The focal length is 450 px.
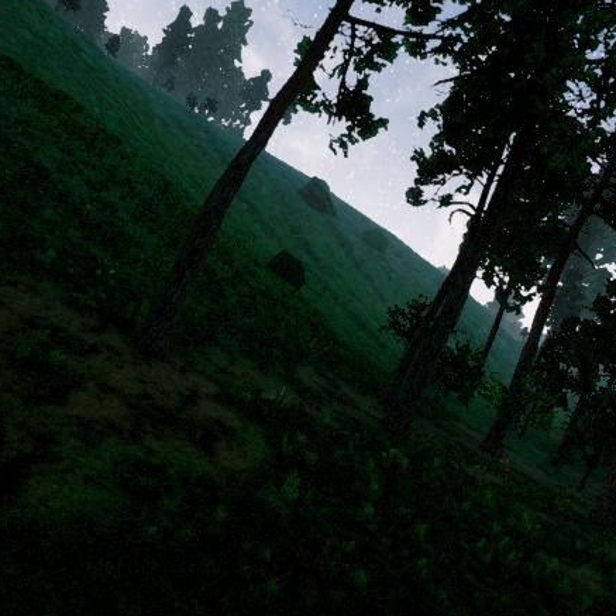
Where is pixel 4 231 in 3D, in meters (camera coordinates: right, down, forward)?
(-8.21, -2.06, 11.99)

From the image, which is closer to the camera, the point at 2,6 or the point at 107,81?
the point at 2,6

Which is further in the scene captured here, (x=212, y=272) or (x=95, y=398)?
(x=212, y=272)

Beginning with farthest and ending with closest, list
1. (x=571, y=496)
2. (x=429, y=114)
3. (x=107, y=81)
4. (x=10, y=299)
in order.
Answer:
(x=107, y=81)
(x=571, y=496)
(x=429, y=114)
(x=10, y=299)

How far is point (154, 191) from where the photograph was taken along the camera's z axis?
30.7 m

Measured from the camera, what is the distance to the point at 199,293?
20391mm

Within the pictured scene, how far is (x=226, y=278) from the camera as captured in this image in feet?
86.1

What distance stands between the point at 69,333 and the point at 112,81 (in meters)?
68.6

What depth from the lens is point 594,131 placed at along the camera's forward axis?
15.5 meters

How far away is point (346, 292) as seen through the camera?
69437mm

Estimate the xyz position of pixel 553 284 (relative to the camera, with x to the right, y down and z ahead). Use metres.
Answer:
(15.95, -1.58, 29.77)

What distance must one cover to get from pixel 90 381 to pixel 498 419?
1085 inches

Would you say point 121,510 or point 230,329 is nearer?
point 121,510

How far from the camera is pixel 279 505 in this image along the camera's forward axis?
17.3 ft

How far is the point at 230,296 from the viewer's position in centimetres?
2442

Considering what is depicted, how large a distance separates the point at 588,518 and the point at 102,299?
21.4 m

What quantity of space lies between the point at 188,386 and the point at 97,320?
317 cm

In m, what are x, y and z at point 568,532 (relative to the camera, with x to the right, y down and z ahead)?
(7.65, 6.59, 13.51)

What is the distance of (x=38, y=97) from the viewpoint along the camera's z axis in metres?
27.0

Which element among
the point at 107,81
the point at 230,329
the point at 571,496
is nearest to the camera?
the point at 230,329

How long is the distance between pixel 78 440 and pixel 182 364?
22.4 ft

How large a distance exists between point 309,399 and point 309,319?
1877 cm

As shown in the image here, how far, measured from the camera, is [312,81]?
13.6m
